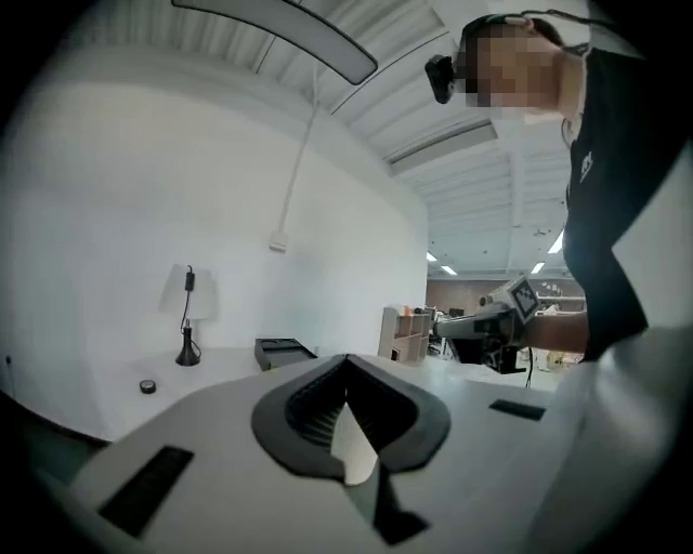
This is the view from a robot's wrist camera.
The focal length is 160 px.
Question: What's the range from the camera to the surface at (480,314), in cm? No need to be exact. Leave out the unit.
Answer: 24

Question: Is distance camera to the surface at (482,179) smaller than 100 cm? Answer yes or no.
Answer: No

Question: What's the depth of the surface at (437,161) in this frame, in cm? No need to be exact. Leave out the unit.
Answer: 125

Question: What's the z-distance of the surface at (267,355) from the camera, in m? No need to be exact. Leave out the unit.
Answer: 0.59

